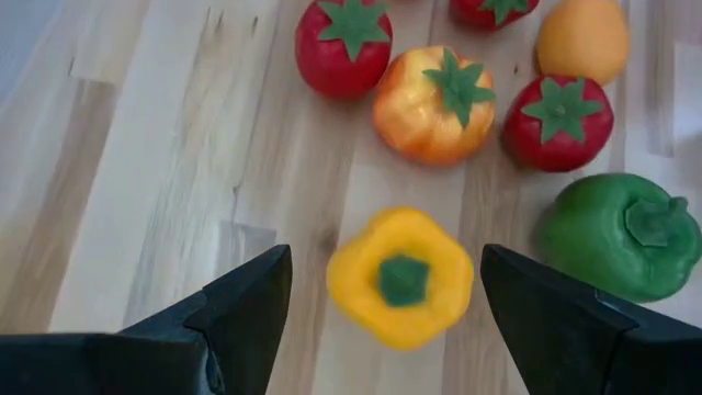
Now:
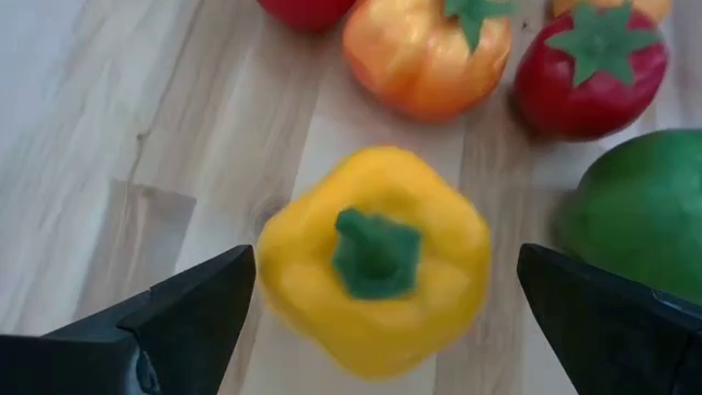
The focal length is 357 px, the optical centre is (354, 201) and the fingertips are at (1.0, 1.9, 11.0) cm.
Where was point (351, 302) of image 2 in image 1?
[389, 309]
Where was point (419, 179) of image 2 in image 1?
[428, 230]
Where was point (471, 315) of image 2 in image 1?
[461, 312]
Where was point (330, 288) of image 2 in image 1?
[376, 301]
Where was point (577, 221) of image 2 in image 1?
[546, 236]
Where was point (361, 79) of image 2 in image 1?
[386, 139]
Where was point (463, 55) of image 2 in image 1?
[458, 131]
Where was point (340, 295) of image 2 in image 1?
[382, 305]
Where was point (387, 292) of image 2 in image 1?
[410, 301]
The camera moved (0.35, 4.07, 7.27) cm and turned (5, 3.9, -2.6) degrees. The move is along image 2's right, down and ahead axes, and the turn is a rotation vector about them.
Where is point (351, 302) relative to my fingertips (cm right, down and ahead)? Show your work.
Match in image 1: (389, 309)
Lens distortion: small
With the camera's turn undone = (389, 309) rotated by (-5, -3.9, 2.6) degrees = (360, 344)
Disparity in y = 344 - 302 = 42 px
Pixels from centre = 344 - 201 = 143 px
Depth = (focal length · move down - pixels from centre · move ahead) / disparity = (357 · 4.07 - 143 · 7.27) / 42 = (1452.99 - 1039.61) / 42 = 413.38 / 42 = 9.8 cm
Right of the camera = (x - centre x) · depth / focal length = (351 - 354) · 9.8 / 357 = -0.1 cm
Down from the camera = (y - centre y) · depth / focal length = (302 - 201) · 9.8 / 357 = 2.8 cm
From the fingertips = (right, down, depth) - fingertips = (-0.1, 2.8, 9.8) - (1.0, 1.9, 11.0) = (-1.1, 0.9, -1.2) cm
Is that point where the fingertips would close? yes
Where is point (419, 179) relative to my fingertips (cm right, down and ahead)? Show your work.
Match in image 1: (428, 230)
Lens distortion: small
With the camera's turn undone = (428, 230) rotated by (-5, -3.9, 2.6) degrees = (402, 264)
Disparity in y = 264 - 179 = 85 px
Pixels from centre = 264 - 201 = 63 px
Depth = (focal length · move down - pixels from centre · move ahead) / disparity = (357 · 4.07 - 63 · 7.27) / 85 = (1452.99 - 458.01) / 85 = 994.98 / 85 = 11.7 cm
Right of the camera = (x - centre x) · depth / focal length = (419 - 354) · 11.7 / 357 = 2.1 cm
Down from the camera = (y - centre y) · depth / focal length = (179 - 201) · 11.7 / 357 = -0.7 cm
From the fingertips = (right, down, depth) - fingertips = (2.1, -0.7, 11.7) - (1.0, 1.9, 11.0) = (1.1, -2.6, 0.7) cm
Is that point where the fingertips would close? no
